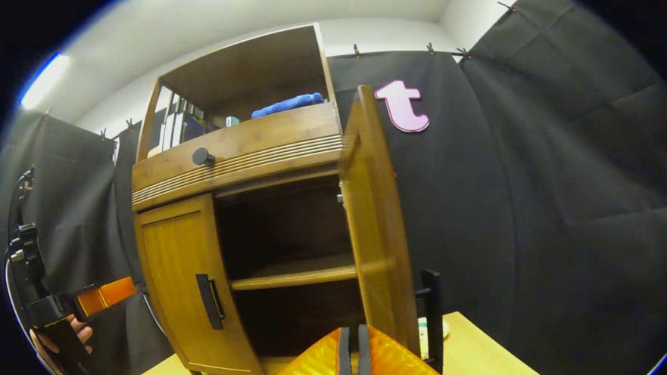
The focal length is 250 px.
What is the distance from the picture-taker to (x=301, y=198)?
79.7 cm

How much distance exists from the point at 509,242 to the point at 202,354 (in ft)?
3.63

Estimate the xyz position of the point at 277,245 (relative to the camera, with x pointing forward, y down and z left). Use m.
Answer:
(0.775, 0.216, 0.190)

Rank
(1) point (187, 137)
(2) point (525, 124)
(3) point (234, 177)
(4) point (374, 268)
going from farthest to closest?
(2) point (525, 124), (1) point (187, 137), (3) point (234, 177), (4) point (374, 268)

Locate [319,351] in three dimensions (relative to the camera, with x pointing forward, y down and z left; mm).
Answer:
(88, 86, 8)

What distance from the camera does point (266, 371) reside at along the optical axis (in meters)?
0.38

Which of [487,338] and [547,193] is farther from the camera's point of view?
[547,193]

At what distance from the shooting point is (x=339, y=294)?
0.72 m

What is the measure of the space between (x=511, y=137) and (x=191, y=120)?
116.0cm

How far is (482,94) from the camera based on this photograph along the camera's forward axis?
0.91 metres

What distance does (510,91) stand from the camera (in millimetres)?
764

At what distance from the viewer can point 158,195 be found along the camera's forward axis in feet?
1.42

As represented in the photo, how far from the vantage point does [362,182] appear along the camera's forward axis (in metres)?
0.23

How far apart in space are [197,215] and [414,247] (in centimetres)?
70.3

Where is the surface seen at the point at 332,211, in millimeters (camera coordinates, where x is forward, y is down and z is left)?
(783, 88, 3)

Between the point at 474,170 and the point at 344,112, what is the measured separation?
0.56 m

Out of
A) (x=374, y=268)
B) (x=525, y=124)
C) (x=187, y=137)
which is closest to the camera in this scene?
(x=374, y=268)

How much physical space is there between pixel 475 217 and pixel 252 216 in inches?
31.76

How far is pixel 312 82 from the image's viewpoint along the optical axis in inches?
34.33

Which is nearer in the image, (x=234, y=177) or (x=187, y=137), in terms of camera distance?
(x=234, y=177)

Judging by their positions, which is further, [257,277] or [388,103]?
[388,103]

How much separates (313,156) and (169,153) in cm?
34.2

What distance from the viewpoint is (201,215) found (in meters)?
0.43
